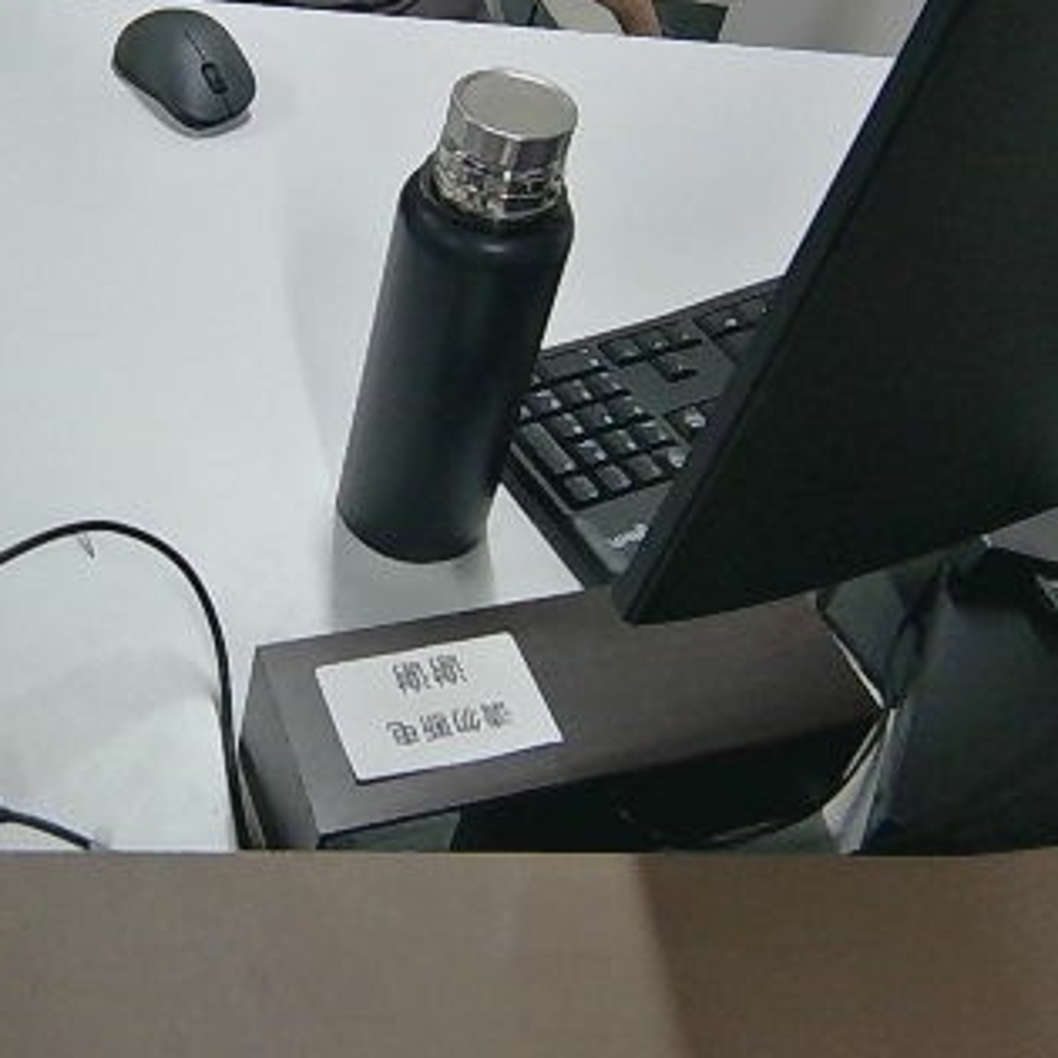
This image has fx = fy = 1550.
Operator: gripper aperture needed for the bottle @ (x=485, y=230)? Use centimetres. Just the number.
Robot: 6.6
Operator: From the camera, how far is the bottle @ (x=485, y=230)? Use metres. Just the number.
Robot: 0.586
